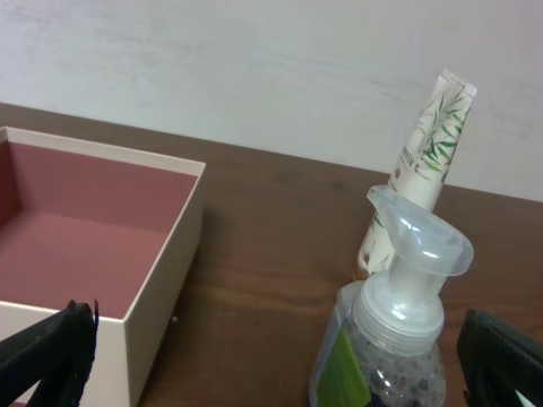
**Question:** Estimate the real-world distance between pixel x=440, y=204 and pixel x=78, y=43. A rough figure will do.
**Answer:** About 599 millimetres

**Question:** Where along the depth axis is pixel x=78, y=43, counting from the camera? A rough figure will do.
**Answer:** About 551 millimetres

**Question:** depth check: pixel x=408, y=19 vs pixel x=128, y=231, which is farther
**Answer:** Pixel x=408, y=19

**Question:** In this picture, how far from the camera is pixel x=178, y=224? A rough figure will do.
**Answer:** About 260 millimetres

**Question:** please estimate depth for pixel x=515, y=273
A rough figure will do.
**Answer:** About 430 millimetres

